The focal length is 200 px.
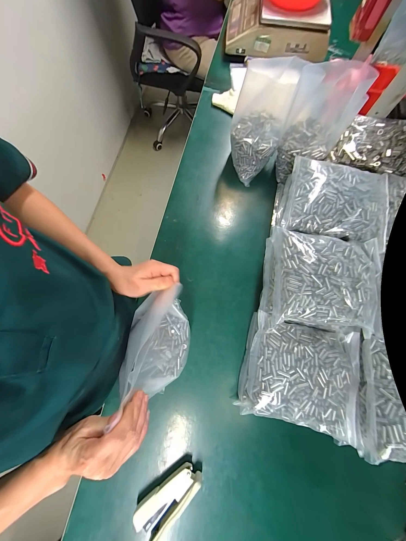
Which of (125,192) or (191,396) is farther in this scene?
(125,192)

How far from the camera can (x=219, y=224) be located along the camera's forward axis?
20.37 inches

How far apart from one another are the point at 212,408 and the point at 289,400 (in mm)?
158

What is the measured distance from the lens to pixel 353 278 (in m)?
0.347

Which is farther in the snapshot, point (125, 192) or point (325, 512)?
point (125, 192)

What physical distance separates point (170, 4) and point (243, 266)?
1.233 metres

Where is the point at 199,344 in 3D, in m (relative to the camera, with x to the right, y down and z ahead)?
(-0.009, 0.161, 0.437)

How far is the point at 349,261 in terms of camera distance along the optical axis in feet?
1.170

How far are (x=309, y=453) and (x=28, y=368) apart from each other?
50.0 cm

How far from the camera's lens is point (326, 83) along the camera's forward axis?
40.5 centimetres

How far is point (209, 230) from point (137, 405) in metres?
0.385

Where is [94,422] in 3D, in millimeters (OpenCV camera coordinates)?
(-128, 180, 239)

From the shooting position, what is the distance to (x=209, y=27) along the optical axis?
95.9 centimetres

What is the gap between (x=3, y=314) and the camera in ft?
0.426

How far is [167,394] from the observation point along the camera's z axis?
0.412 metres

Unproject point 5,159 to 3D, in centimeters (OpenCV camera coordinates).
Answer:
(-22.3, -12.4, 22.8)

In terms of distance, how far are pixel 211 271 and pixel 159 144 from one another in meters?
1.379

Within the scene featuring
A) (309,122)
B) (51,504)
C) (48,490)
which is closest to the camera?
(48,490)

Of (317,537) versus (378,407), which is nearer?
(378,407)

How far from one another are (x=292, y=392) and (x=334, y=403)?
2.98 inches

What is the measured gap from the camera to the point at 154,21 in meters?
0.945

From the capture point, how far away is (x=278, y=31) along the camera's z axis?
60.1 centimetres

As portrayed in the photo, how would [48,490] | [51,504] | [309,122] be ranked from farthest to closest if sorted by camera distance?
1. [51,504]
2. [309,122]
3. [48,490]
